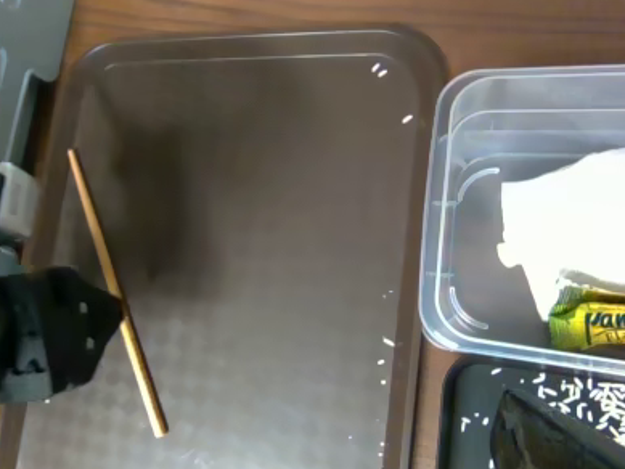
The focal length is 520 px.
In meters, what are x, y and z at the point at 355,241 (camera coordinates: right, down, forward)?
(0.027, 0.005, 0.356)

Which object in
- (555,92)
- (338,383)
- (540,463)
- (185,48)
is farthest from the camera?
(185,48)

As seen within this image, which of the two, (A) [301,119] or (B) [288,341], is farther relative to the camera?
(A) [301,119]

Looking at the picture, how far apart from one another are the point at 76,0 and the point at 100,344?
1.052 feet

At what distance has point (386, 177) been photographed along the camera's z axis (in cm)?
36.1

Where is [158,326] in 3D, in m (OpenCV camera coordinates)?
(-0.114, 0.068, 0.370)

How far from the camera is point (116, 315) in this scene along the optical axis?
0.323 metres

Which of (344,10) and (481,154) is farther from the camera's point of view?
(344,10)

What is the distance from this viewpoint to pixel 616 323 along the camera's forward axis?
11.75 inches

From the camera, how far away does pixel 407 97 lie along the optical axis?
36.8 cm

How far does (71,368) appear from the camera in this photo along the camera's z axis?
25.7 cm

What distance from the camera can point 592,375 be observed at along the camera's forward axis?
1.045 ft

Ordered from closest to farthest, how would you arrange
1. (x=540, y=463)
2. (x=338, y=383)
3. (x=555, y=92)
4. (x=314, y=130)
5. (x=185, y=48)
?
(x=540, y=463)
(x=555, y=92)
(x=338, y=383)
(x=314, y=130)
(x=185, y=48)

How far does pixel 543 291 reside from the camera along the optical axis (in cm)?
31.9

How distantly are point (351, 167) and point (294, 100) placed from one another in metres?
0.067

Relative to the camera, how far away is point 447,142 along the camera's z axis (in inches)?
13.09

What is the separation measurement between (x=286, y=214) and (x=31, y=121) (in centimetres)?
24.1

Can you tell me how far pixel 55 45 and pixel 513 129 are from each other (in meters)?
0.364

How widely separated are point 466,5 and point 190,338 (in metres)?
0.298

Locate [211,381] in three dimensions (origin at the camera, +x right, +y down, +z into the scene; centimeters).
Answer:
(-7.1, 10.3, 35.6)

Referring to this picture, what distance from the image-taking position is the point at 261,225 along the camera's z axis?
37.0 cm

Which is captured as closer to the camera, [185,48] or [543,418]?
[543,418]

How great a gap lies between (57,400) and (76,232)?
13.3cm
